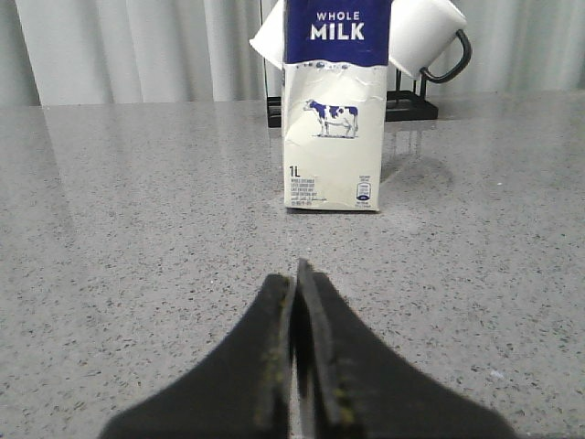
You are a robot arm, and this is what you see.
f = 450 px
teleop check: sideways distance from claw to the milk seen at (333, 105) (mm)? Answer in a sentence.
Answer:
The lateral offset of the milk seen at (333, 105) from the gripper fingertips is 31 millimetres right.
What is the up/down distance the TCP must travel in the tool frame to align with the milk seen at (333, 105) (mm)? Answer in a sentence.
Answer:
In end-effector coordinates, the vertical delta from the gripper's pointing axis to the milk seen at (333, 105) is 24 millimetres up.
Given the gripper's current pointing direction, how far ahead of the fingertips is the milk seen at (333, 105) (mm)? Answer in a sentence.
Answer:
To be level with the milk seen at (333, 105), the gripper must still advance 219 millimetres.
